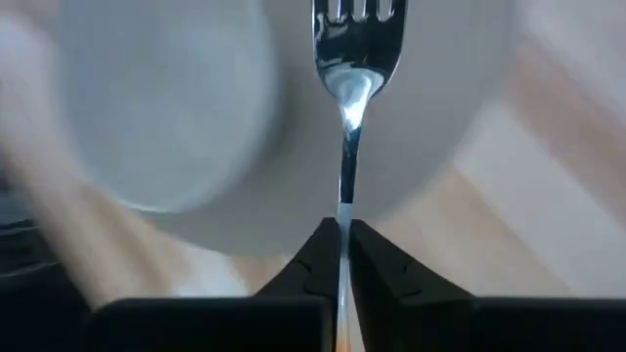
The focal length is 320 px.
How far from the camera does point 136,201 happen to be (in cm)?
19.1

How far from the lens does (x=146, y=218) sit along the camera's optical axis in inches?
11.32

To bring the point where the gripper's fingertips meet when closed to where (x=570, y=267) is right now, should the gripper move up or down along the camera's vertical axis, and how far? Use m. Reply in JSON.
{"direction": "down", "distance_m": 0.033}

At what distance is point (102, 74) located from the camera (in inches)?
8.30

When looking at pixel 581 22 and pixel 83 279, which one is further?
pixel 83 279

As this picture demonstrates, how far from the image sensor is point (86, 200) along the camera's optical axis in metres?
0.32

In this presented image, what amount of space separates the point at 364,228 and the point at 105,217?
0.30 meters

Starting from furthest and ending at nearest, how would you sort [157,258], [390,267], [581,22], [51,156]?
[51,156] > [157,258] > [581,22] > [390,267]

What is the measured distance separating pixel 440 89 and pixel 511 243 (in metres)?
0.10

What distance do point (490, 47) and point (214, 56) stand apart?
177mm

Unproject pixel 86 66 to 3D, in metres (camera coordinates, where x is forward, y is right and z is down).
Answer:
(0.207, -0.149, -0.073)

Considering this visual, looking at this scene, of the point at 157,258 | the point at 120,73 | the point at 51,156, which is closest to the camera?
the point at 120,73

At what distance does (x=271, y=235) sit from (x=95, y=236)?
0.20m

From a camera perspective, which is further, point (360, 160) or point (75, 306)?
point (75, 306)

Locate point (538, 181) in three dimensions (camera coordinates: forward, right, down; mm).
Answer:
(185, 131, 2)

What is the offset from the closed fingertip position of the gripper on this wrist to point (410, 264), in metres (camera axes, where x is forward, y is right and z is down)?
(-0.036, 0.011, 0.001)

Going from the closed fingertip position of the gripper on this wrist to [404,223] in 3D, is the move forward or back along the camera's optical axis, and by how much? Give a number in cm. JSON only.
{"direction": "forward", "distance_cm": 10.3}

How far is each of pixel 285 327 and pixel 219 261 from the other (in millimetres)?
246

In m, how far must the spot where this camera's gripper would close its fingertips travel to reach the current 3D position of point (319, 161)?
0.12

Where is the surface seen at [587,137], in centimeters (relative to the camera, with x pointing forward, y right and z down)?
(17.6, 15.2, -2.2)

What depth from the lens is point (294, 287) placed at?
0.06 m

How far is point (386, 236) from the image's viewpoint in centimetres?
21.7

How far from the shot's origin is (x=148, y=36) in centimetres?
21.6

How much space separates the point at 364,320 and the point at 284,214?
0.16m

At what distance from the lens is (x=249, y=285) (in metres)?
0.26

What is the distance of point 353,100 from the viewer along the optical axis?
10.1 cm
